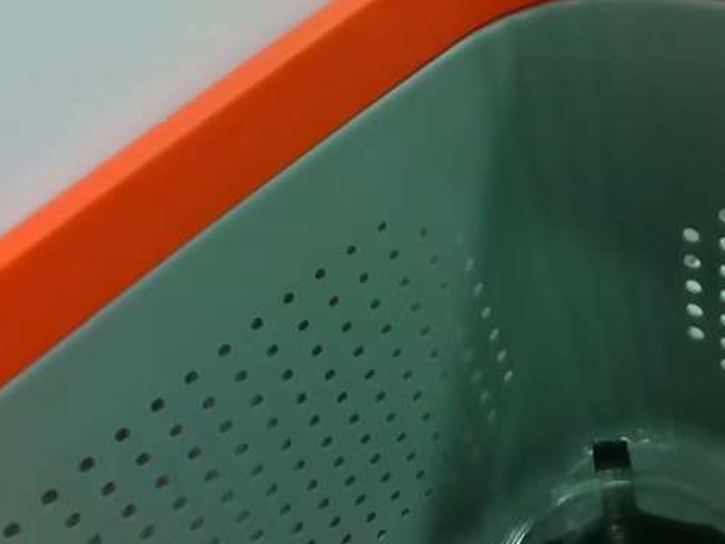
Measure the straight-line distance from the point at (662, 487) to the point at (130, 99). In cm, please. Round it.
Answer:
18
Quick one: depth of the point at (263, 329) (cm)? Round it.
Answer:
22
What's the range from the camera to the point at (64, 5) (cm)? Round it.
Answer:
18
Looking at this photo, what's the depth of the point at (639, 396) (cm)? Round it.
Answer:
31
Distance of the point at (0, 302) relative to the point at (639, 396) (cm)? Round it.
Answer:
21
